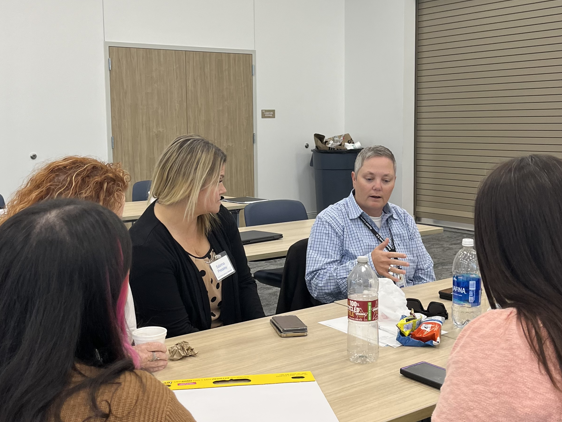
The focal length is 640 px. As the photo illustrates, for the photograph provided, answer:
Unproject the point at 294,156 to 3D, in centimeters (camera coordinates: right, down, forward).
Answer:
(18, -74, 878)

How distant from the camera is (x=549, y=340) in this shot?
100 cm

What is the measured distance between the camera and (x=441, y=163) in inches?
327

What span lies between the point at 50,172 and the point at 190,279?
66 centimetres

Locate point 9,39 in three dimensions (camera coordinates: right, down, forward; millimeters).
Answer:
(-2773, -1755, 6506)

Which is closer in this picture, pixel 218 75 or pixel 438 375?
pixel 438 375

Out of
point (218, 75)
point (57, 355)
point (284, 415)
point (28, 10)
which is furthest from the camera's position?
point (218, 75)

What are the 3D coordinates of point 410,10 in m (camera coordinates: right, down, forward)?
(1.66, -2.56, 8.20)

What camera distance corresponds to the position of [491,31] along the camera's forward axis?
7497 mm

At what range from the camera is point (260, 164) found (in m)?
8.48

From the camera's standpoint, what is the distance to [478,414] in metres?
0.98

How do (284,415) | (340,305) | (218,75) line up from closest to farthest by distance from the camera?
(284,415) < (340,305) < (218,75)

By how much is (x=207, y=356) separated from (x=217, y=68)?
6.48 metres

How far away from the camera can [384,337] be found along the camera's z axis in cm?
206

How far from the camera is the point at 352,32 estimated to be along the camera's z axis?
8.90 m

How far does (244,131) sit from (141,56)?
164cm

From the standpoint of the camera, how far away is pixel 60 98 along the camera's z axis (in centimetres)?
689

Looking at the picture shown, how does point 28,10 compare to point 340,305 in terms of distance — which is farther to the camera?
point 28,10

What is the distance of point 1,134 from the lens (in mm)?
6586

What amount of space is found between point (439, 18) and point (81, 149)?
4650mm

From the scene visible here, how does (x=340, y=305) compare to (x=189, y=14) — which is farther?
(x=189, y=14)

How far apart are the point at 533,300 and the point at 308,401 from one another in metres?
0.67

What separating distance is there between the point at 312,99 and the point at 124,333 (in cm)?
801
